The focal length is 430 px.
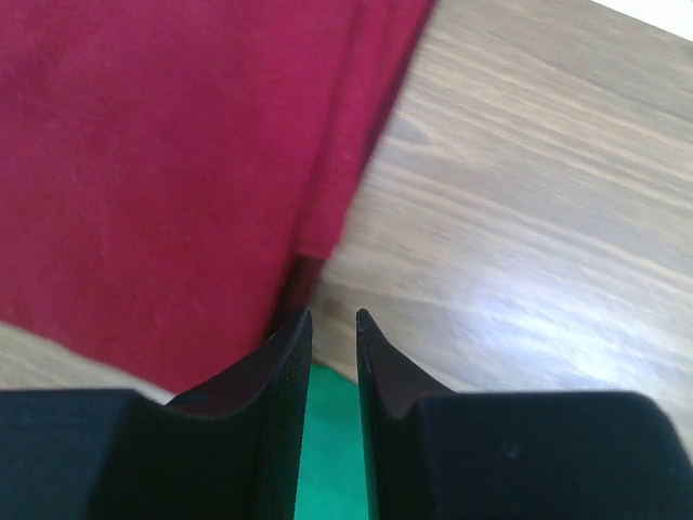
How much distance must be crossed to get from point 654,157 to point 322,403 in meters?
0.163

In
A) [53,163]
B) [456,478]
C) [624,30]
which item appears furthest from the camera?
[624,30]

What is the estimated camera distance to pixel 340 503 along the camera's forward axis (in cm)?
17.4

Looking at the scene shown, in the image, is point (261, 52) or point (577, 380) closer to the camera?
point (261, 52)

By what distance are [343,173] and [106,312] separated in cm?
9.3

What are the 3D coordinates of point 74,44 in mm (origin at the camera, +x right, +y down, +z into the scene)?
(-85, -68, 129)

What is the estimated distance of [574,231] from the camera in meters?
0.166

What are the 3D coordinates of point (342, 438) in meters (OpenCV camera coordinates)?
(-0.003, 0.070, 0.172)

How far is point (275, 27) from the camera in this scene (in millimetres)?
131

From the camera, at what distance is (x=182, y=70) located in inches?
5.04

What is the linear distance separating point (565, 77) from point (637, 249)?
0.239 ft

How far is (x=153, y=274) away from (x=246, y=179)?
4.0 cm

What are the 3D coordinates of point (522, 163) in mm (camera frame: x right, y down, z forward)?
(68, -40, 165)

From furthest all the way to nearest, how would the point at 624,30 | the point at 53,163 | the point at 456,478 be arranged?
1. the point at 624,30
2. the point at 53,163
3. the point at 456,478

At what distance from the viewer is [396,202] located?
0.549 ft

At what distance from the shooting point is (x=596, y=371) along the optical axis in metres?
0.169

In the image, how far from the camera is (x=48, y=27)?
13.0cm

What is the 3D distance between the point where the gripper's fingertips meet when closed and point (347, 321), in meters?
0.023

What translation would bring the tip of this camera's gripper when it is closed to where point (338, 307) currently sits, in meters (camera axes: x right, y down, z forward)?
(0.002, -0.002, 0.022)

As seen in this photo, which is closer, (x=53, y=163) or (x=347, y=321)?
(x=53, y=163)

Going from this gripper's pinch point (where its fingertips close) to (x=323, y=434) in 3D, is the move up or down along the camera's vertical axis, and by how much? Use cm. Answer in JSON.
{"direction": "down", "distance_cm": 5.0}

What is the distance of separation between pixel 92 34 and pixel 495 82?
14.0cm

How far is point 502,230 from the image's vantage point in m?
0.167

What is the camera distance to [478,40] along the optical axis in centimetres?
16.2

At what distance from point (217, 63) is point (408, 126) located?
7.4 centimetres

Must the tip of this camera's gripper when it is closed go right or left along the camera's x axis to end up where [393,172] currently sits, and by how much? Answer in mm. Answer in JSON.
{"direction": "right", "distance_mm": 24}
